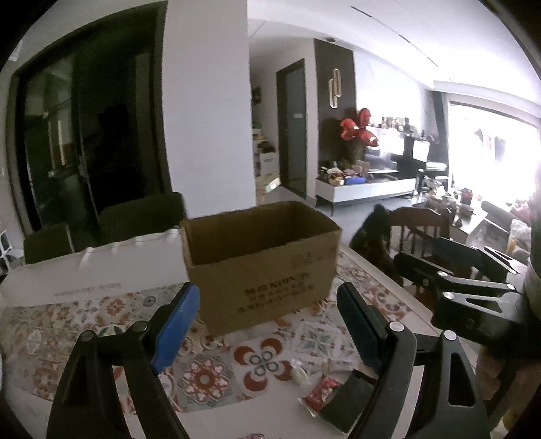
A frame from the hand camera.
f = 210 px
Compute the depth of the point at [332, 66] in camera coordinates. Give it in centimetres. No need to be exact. About 194 cm from the camera.
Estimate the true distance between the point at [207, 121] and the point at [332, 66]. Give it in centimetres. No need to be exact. approx 198 cm
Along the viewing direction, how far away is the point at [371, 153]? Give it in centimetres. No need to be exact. Around 266 cm.
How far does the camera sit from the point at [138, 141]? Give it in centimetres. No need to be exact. About 120 cm from the camera.
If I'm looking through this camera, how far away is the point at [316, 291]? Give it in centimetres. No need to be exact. Looks like 34 cm.
